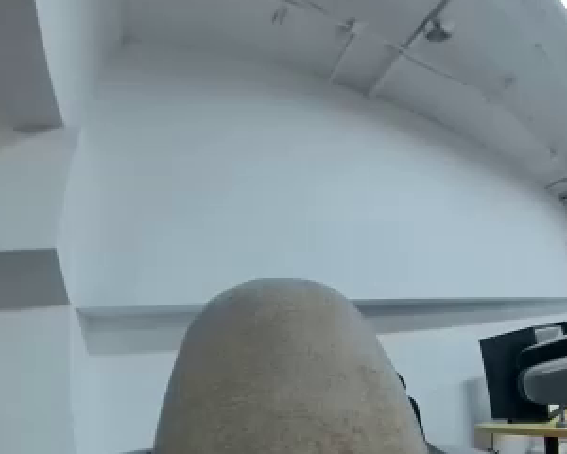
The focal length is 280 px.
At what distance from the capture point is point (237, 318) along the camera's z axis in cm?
7.8

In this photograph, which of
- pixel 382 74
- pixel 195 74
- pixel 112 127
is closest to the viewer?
pixel 112 127

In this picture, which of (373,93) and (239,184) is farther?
(373,93)

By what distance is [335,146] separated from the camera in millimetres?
1768

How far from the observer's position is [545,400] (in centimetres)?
11.8

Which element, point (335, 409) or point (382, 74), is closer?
point (335, 409)

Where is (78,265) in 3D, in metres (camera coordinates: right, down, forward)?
(-0.736, 0.101, 0.908)

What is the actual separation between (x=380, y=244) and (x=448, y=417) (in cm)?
108.8

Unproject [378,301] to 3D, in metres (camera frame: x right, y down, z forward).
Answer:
(0.464, 0.347, 1.302)

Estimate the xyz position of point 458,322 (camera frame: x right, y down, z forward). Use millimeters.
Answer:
(1171, 580, 1632)

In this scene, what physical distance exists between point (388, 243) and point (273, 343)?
153.9 cm

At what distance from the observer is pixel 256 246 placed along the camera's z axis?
3.922 feet

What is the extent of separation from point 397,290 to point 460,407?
88.5 cm

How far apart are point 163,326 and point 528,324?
9.490 ft

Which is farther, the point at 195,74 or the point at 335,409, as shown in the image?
the point at 195,74

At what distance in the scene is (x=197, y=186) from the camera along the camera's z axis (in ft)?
4.129

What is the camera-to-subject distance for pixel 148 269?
989 mm

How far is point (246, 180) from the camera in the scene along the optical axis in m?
1.372

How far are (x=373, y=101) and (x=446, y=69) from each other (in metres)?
0.711

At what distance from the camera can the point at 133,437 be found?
77.9 centimetres

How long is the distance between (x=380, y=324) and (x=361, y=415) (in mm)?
1511

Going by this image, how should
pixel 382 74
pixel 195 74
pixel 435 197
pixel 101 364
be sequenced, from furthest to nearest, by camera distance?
pixel 382 74 > pixel 435 197 > pixel 195 74 > pixel 101 364

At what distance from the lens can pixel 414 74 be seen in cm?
221.8
